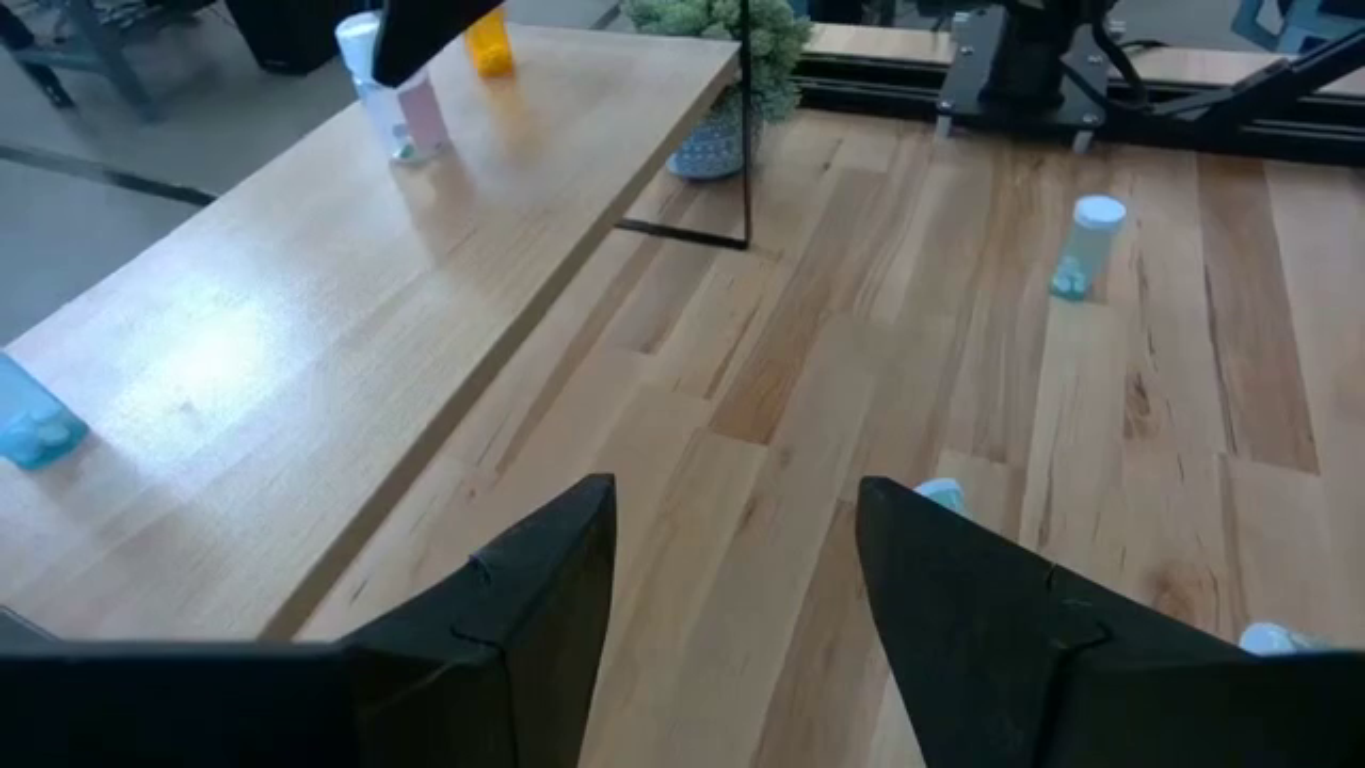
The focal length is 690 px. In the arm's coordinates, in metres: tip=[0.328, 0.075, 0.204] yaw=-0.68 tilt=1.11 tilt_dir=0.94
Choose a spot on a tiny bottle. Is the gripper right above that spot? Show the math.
Tiny bottle: pixel (1097, 220)
Going straight down, the gripper lands: below the picture
Offset right in the picture ≈ 0.214 m
Offset up in the picture ≈ 0.284 m
Picture right, in the arm's axes = (cos(yaw), sin(yaw)) = (cos(-0.68), sin(-0.68)) = (0.778, -0.629)
Picture up, in the arm's axes = (-sin(yaw), cos(yaw)) = (0.629, 0.778)
Move = offset right × picture right + offset up × picture up = 0.214 × (0.778, -0.629) + 0.284 × (0.629, 0.778) = (0.345, 0.086) m
Target = tip + move = (0.328, 0.075) + (0.345, 0.086) = (0.673, 0.161) m
Length of the move = √(0.345² + 0.086²) = 0.356 m
Lined up (within 0.02 m)? 0.356 ≥ 0.02, so no
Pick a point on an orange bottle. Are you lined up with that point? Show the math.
Orange bottle: pixel (485, 35)
Going straight down, the gripper lands: below the picture
Offset right in the picture ≈ -0.131 m
Offset up in the picture ≈ 0.358 m
Picture right, in the arm's axes = (cos(yaw), sin(yaw)) = (cos(-0.68), sin(-0.68)) = (0.778, -0.629)
Picture up, in the arm's axes = (-sin(yaw), cos(yaw)) = (0.629, 0.778)
Move = offset right × picture right + offset up × picture up = -0.131 × (0.778, -0.629) + 0.358 × (0.629, 0.778) = (0.123, 0.361) m
Target = tip + move = (0.328, 0.075) + (0.123, 0.361) = (0.451, 0.436) m
Length of the move = √(0.123² + 0.361²) = 0.381 m
Lined up (within 0.02 m)? 0.381 ≥ 0.02, so no
